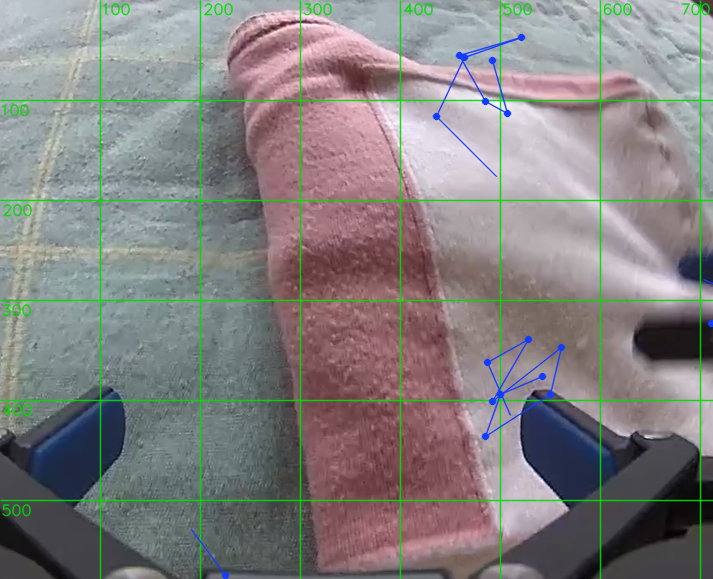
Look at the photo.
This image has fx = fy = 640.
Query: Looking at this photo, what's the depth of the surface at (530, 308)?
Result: About 0.238 m.
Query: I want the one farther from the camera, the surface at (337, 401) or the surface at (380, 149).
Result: The surface at (380, 149).
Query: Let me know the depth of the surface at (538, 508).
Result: About 0.196 m.
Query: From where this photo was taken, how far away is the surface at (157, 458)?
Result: About 0.209 m.
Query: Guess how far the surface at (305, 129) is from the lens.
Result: About 0.267 m.
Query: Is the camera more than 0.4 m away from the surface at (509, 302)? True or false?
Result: False.
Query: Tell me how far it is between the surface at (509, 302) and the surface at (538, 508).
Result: About 0.078 m.
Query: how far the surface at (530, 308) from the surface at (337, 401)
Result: About 0.085 m.
